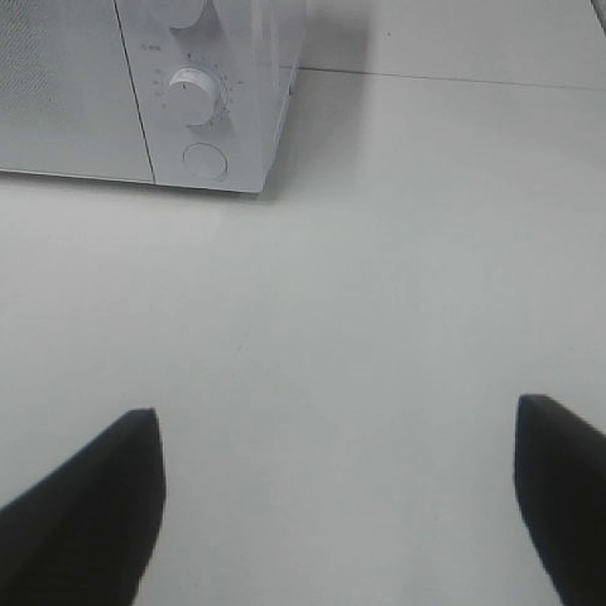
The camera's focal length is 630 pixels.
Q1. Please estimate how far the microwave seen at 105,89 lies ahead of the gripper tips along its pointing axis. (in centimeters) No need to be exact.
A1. 39 centimeters

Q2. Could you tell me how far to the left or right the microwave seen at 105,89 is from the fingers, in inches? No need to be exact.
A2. left: 6 inches

